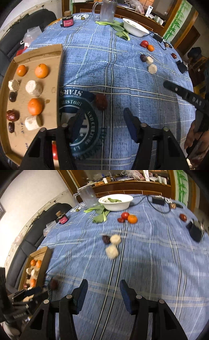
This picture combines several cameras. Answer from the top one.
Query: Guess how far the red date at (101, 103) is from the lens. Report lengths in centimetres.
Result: 14.8 centimetres
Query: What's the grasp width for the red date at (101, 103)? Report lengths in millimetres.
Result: 24 millimetres
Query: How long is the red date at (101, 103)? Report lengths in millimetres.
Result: 33 millimetres
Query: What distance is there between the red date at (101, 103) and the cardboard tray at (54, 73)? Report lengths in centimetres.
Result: 13.5 centimetres
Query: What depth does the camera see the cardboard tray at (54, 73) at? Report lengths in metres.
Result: 0.169 metres
